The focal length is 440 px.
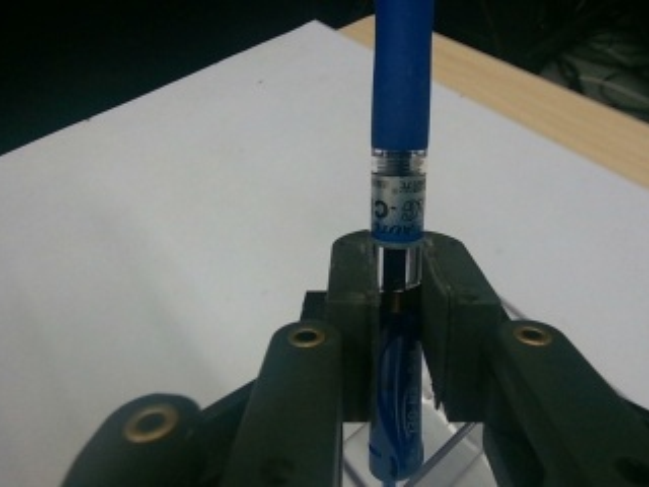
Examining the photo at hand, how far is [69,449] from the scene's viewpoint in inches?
8.25

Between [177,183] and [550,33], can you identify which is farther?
[550,33]

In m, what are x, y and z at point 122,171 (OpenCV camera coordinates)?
(-0.149, -0.053, 0.336)

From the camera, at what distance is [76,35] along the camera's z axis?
1.371 ft

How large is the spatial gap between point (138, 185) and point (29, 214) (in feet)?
0.242

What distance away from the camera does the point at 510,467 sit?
0.065m

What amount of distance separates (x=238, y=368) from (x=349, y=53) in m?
0.313

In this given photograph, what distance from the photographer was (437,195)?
28.5 centimetres

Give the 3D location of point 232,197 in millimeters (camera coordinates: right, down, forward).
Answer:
(-62, -31, 306)

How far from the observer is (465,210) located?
0.275m

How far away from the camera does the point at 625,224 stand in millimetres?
253

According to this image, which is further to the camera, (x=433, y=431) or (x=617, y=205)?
(x=617, y=205)

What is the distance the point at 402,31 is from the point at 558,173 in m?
0.248

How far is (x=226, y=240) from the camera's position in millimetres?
282

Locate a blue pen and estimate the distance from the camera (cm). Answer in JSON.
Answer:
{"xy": [400, 100], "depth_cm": 8.5}

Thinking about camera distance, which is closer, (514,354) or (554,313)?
(514,354)

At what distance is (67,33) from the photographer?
41.4cm
